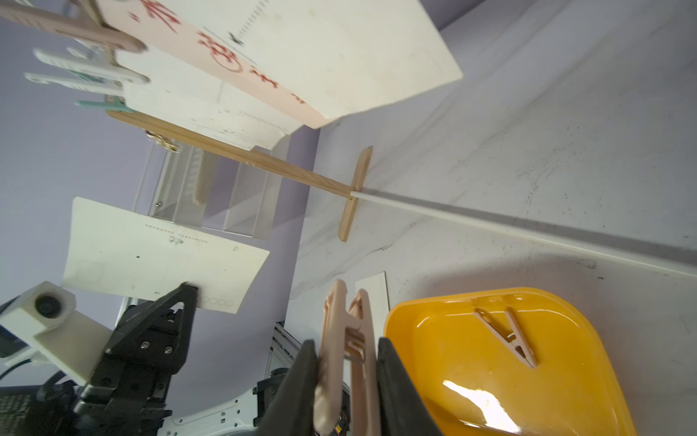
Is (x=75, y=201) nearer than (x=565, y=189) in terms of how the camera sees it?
Yes

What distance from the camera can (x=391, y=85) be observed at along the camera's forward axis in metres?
0.126

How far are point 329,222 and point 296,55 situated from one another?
0.576 metres

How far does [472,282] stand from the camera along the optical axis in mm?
352

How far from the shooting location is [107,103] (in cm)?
28.2

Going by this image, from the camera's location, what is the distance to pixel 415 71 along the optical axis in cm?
11.0

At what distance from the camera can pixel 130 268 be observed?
215mm

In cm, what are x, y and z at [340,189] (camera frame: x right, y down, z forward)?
(-0.8, -5.1, 58.0)

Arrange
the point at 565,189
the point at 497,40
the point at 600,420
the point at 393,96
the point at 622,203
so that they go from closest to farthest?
the point at 393,96 < the point at 600,420 < the point at 622,203 < the point at 565,189 < the point at 497,40

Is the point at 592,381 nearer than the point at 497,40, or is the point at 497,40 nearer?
the point at 592,381

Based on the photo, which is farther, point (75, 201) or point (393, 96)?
point (75, 201)

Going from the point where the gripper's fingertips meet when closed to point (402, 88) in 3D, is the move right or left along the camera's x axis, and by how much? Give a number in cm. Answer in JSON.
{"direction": "right", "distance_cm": 2.9}

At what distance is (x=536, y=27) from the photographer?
0.361m

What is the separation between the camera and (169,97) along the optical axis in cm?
22.9

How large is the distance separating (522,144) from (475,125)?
0.274ft

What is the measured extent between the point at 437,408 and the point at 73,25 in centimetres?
51.0

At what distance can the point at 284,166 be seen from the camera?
0.479 meters

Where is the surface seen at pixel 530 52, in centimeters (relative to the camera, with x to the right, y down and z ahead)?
(27.7, -22.1, 36.0)

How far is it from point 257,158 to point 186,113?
183mm

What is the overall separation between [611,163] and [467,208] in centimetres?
16.0

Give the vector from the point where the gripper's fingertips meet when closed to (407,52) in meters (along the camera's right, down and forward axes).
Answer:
(0.026, -0.114, 0.008)

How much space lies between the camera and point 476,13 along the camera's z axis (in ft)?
1.485

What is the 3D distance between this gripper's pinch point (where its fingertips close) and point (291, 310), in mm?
712

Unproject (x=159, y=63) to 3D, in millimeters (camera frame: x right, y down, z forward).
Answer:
(-136, -103, 180)

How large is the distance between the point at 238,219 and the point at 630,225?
0.762 m

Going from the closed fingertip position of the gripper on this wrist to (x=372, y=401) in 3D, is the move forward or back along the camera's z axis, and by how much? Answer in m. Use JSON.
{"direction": "back", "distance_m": 0.022}

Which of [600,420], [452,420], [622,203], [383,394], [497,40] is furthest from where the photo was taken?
[497,40]
